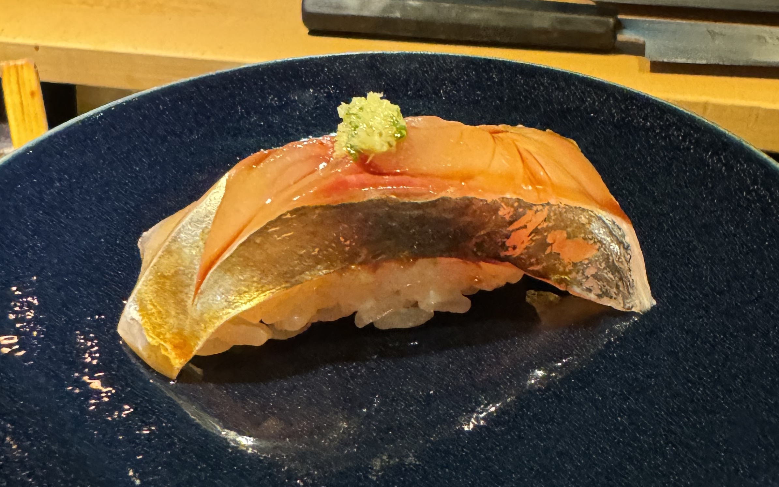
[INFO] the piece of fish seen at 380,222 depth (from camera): 12.7 cm
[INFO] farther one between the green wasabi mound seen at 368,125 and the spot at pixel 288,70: The spot at pixel 288,70
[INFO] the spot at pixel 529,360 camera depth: 12.5 cm
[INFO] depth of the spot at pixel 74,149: 14.2 cm
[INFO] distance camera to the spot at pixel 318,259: 12.7 cm
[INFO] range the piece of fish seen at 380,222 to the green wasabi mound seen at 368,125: 1.5 cm
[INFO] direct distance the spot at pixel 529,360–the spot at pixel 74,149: 8.0 cm
